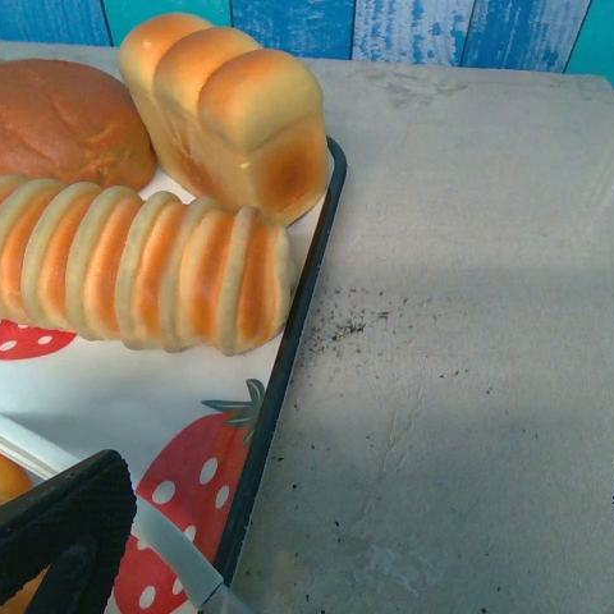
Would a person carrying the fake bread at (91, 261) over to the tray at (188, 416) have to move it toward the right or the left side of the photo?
Right.
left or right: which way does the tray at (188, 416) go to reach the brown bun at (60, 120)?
Left.
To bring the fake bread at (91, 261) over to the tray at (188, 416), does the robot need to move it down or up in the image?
Down.
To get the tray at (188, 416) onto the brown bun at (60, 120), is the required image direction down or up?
Up.
